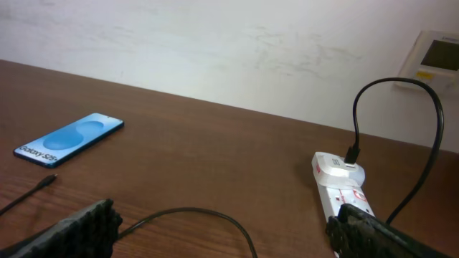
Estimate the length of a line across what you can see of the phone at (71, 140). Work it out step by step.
True size ~ 15.8 cm
Edge pixels: (29, 160), (119, 119)
Size in the image = sqrt((119 - 29)**2 + (160 - 119)**2) = 99 px
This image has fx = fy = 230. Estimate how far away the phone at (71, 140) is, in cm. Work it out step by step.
Distance = focal length * true size / size in the image = 230 * 15.8 / 99 = 36.7 cm
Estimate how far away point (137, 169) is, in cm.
35.9
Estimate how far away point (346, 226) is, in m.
0.09
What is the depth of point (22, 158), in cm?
33.9
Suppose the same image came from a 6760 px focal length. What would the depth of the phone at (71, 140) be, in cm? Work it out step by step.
Distance = focal length * true size / size in the image = 6760 * 15.8 / 99 = 1078.9 cm
